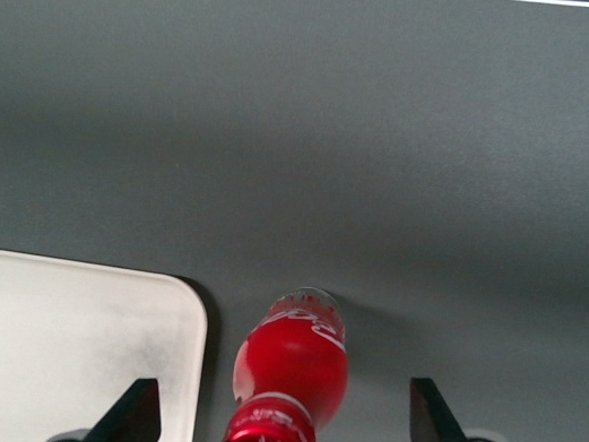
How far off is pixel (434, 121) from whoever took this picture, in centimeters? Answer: From the lens, pixel (434, 121) is about 30.0 centimeters away.
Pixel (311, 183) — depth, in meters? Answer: The distance between the lens and pixel (311, 183) is 0.304 meters.
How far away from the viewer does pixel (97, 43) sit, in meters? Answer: The camera sees pixel (97, 43) at a depth of 0.316 meters.
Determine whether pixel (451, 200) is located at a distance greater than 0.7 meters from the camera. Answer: no
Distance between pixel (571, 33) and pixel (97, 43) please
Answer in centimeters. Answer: In the real scene, pixel (571, 33) and pixel (97, 43) are separated by 33.0 centimeters, point to point.
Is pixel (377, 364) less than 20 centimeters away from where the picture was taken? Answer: no
